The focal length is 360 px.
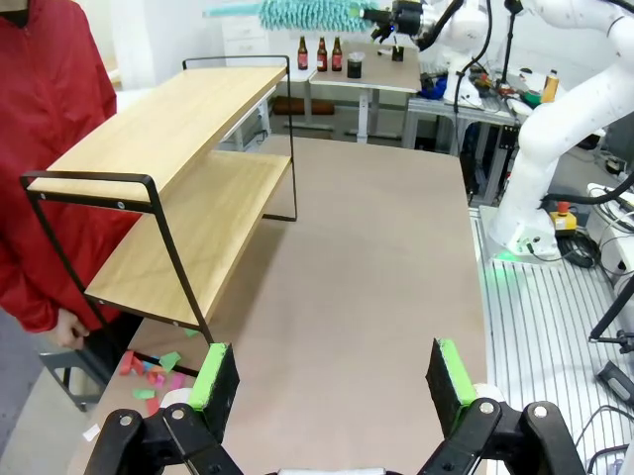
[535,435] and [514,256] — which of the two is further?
[514,256]

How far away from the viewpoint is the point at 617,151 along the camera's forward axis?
304.1 cm

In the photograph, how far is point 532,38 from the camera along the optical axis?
267.7cm

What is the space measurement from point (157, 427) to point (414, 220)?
756 millimetres

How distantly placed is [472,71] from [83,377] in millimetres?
2902

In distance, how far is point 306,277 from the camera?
668 mm

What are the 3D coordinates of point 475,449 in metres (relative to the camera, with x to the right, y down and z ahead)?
(0.040, 0.054, 0.078)

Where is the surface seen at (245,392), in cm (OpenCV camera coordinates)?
(-11.6, 22.2, 49.8)

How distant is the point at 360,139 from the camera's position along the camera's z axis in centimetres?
220.2

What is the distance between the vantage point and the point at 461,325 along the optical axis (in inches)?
23.04

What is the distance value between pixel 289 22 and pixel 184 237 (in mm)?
579

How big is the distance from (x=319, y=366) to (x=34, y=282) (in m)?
0.580

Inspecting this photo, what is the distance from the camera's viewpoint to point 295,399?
492 mm

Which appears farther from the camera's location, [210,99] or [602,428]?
[602,428]

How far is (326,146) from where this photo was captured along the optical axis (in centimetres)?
104.5

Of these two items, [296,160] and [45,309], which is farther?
[296,160]

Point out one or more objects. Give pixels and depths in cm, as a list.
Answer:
- shelf [168, 124]: 38.7 cm
- scraps [149, 372]: 50.9 cm

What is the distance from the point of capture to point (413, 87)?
71.77 inches
